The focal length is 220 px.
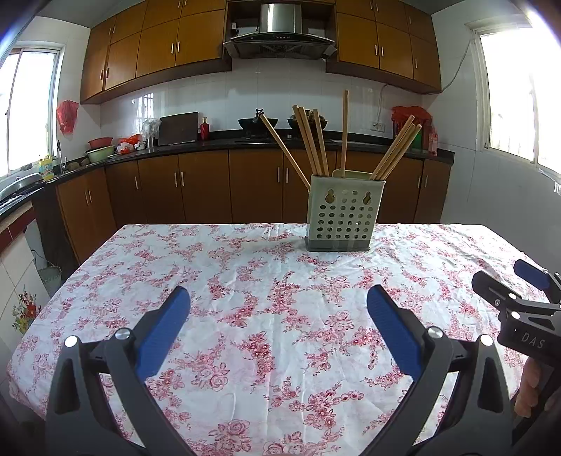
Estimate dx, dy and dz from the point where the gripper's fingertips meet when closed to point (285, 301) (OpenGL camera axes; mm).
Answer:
(8, -63, -149)

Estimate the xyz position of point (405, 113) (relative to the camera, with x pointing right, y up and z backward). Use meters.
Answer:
(1.223, 1.126, -1.610)

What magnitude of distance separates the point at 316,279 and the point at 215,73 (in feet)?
6.82

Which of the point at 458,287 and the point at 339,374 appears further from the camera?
the point at 458,287

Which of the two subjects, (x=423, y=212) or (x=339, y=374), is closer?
(x=339, y=374)

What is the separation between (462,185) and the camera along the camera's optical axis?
4.367 ft

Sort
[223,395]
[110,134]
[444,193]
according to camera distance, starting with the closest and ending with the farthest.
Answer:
[223,395] < [444,193] < [110,134]

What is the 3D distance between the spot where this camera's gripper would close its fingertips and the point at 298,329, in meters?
0.14

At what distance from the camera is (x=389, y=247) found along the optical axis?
411 mm

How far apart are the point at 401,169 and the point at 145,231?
5.583 feet

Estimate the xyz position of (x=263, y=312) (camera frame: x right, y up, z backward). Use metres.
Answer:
(-0.020, -0.106, -0.261)

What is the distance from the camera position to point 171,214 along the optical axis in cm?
154.0

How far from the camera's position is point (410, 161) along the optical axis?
56.23 inches

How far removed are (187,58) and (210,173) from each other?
1030 millimetres

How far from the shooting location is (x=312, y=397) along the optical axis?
155 mm

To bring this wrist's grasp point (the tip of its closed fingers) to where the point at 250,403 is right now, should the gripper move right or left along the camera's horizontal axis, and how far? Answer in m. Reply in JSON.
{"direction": "left", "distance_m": 0.026}

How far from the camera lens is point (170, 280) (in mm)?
302

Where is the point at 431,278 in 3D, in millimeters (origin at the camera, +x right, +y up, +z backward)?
(272, -88, -307)

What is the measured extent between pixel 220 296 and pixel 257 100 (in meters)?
1.91

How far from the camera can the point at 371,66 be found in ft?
4.18

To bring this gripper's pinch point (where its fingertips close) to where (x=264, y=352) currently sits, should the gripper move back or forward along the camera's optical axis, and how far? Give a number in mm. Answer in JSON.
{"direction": "forward", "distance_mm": 74}

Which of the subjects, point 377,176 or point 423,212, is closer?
point 377,176

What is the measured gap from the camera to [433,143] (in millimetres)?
1430

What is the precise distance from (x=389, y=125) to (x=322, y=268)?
213.2cm

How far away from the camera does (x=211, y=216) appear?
61.64 inches

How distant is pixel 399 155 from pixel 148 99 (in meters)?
2.35

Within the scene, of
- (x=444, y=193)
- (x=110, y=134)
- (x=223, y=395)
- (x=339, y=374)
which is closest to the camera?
(x=223, y=395)
